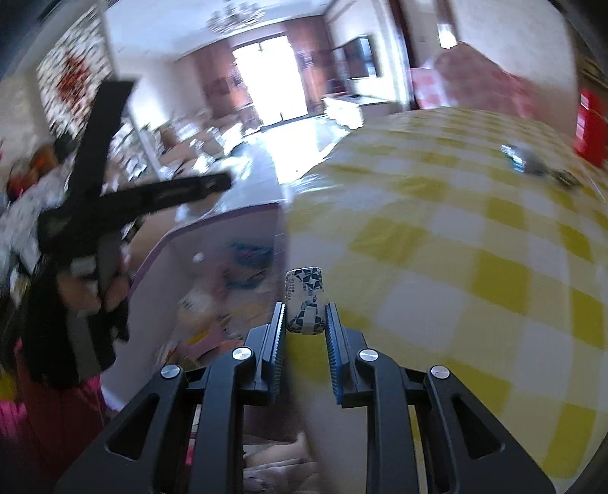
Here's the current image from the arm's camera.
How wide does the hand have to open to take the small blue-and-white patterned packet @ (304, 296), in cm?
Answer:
2.0 centimeters wide.
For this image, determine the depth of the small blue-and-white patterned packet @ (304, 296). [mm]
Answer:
Depth: 121 millimeters.
